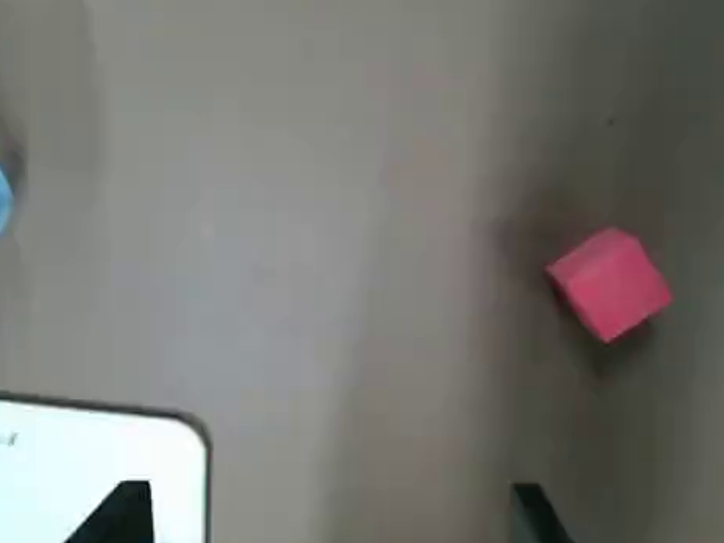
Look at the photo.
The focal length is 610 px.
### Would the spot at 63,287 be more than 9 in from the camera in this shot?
yes

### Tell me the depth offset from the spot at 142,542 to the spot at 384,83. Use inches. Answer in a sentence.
The extra depth of the spot at 384,83 over the spot at 142,542 is 14.4 in.

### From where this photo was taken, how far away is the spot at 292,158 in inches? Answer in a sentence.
From the lens, the spot at 292,158 is about 20.4 in away.

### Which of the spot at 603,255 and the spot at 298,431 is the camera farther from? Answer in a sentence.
Comparing how far the spot at 603,255 and the spot at 298,431 are from the camera, the farther is the spot at 298,431.

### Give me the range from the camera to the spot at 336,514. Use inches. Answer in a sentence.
In this image, the depth of the spot at 336,514 is roughly 22.9 in.

